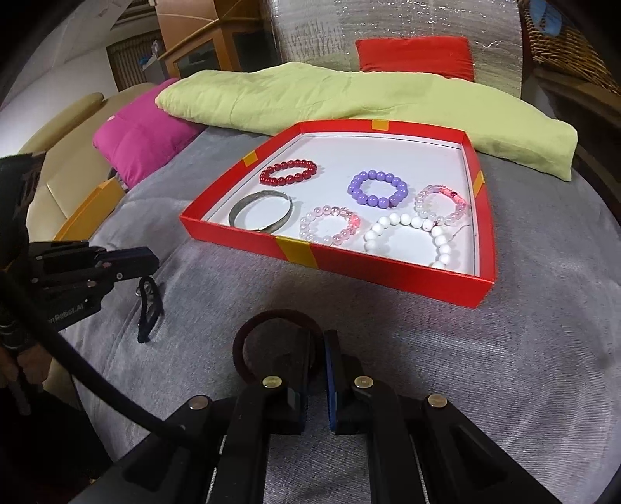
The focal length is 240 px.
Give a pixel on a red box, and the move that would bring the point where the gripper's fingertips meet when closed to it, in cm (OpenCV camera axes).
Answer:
(380, 267), offset (3.8, -4.0, 0.8)

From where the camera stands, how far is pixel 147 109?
0.417 metres

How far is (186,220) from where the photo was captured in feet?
0.669

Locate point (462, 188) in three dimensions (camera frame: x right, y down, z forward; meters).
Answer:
(0.154, -0.088, 0.202)

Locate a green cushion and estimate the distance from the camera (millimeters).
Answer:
(349, 97), 314 millimeters

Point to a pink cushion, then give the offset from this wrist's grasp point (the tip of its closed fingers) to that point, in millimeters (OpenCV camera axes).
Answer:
[140,135], offset (-444, -385, 279)

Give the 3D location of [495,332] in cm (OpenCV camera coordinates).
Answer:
(11.4, 3.8, 11.5)

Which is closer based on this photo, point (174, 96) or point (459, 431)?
point (459, 431)

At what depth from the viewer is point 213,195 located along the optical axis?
0.241 meters

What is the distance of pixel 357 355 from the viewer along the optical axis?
0.418ft

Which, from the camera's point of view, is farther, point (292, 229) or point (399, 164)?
point (399, 164)

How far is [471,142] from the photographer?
0.832 feet

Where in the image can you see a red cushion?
(415, 54)

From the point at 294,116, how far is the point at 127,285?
1.183 feet

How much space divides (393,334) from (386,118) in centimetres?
33.6

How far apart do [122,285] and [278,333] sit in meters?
0.209

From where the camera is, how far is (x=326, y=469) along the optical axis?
90mm

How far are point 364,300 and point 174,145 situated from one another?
0.594 m

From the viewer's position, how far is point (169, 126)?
431mm

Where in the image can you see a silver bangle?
[261, 211]

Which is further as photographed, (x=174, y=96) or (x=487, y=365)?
(x=174, y=96)

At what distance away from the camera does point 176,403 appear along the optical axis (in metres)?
0.123

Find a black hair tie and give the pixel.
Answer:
(149,306)
